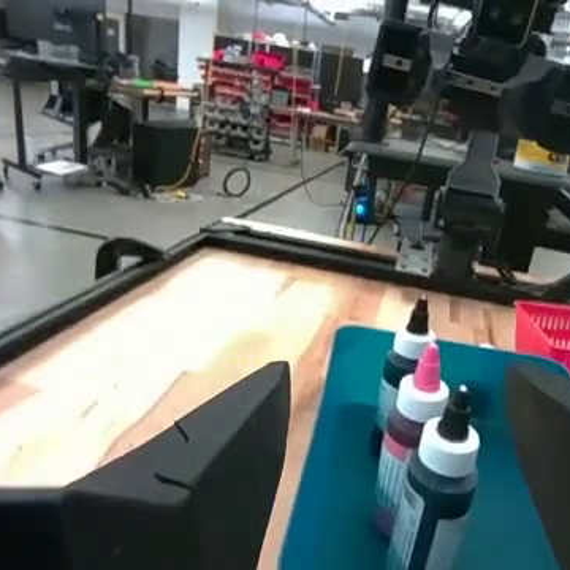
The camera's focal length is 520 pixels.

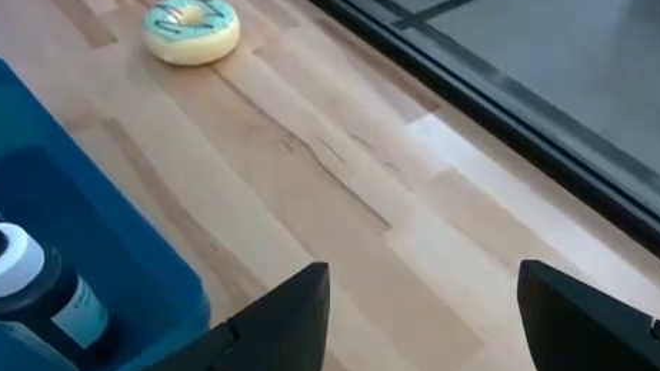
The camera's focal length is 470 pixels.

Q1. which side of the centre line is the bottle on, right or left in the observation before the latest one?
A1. Right.

